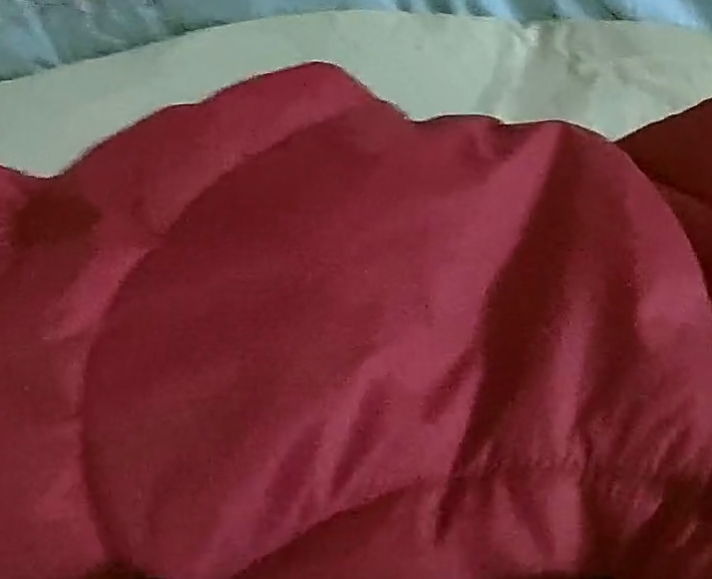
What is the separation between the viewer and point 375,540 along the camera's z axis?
0.340ft

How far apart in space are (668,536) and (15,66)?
68.2 centimetres

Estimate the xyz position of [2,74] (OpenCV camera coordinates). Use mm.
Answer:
(-375, -252, 566)

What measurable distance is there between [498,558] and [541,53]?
0.371 m

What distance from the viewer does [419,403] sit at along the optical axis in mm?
118

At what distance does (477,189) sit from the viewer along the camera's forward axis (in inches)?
5.71

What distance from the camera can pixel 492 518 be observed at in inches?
4.12

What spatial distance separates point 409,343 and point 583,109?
0.281 meters

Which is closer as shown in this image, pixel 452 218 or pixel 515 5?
pixel 452 218

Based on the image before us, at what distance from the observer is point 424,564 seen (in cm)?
10.0

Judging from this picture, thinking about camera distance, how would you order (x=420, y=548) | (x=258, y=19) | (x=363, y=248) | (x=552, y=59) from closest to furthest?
(x=420, y=548) → (x=363, y=248) → (x=552, y=59) → (x=258, y=19)

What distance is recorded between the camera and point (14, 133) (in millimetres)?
478

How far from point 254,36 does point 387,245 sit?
38.1 cm

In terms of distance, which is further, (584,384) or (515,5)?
(515,5)

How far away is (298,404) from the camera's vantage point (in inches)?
4.53

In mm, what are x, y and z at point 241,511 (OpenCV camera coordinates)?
(-21, 40, 106)

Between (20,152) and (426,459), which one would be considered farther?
(20,152)

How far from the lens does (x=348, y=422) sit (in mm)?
114

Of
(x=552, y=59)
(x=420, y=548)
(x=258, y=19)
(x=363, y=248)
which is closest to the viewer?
(x=420, y=548)

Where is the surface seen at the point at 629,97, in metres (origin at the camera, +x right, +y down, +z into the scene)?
(0.162, -0.123, 0.340)

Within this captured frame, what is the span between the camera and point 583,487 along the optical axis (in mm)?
106

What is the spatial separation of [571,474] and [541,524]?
11 millimetres

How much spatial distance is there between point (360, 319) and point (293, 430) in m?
0.027
